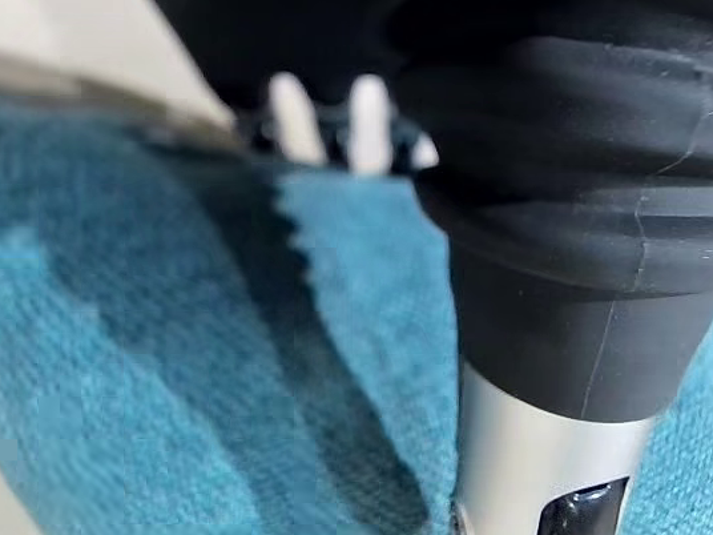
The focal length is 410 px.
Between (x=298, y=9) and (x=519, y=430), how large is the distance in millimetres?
101

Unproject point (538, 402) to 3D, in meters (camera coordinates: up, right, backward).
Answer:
(-0.022, 0.030, -0.067)

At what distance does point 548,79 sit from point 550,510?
0.232 feet

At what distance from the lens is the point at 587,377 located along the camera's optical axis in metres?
0.062

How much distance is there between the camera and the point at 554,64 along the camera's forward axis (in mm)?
50

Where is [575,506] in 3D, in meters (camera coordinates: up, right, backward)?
(-0.042, 0.039, -0.071)

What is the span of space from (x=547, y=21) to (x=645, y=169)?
2.2 centimetres

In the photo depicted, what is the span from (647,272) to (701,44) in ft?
0.091

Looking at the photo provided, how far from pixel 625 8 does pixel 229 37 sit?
0.310ft

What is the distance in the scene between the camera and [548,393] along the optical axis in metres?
0.065

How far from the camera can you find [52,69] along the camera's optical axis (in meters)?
0.158

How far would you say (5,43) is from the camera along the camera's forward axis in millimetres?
154

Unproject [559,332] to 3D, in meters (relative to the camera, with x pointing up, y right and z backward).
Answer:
(-0.010, 0.030, -0.060)

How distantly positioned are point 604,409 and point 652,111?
0.146 feet

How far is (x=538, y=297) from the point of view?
59mm

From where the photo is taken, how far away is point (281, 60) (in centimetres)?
11.5

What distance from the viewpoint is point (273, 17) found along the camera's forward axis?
4.03 inches

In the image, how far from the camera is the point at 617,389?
0.062 m
